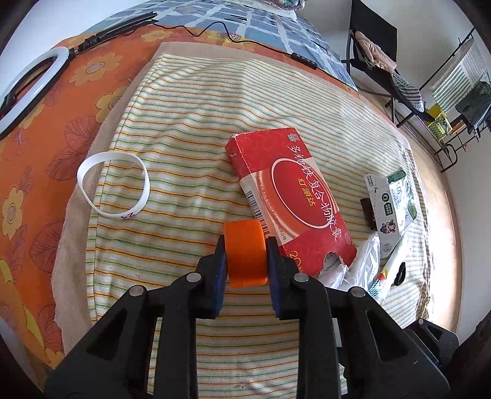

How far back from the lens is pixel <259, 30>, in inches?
17.3 inches
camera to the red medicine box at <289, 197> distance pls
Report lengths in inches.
5.8 inches
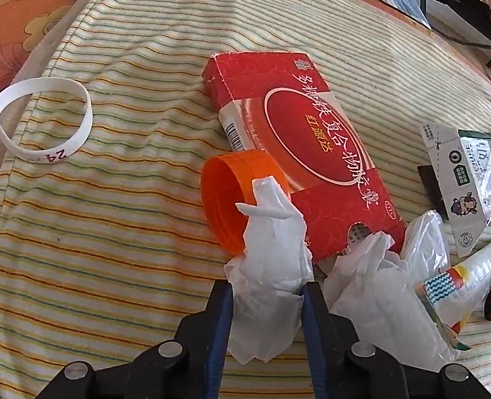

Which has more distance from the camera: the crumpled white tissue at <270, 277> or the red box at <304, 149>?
The red box
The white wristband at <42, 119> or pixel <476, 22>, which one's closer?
The white wristband at <42, 119>
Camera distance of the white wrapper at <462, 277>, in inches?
5.8 inches
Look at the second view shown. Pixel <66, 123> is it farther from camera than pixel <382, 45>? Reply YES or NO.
NO
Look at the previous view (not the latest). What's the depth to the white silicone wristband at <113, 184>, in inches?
5.1 inches
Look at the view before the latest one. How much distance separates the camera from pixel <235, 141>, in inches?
5.9 inches
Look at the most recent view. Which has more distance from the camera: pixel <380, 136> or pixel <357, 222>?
Pixel <380, 136>
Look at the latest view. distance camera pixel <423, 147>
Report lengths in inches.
9.1 inches
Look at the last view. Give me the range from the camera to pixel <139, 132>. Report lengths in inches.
6.5 inches
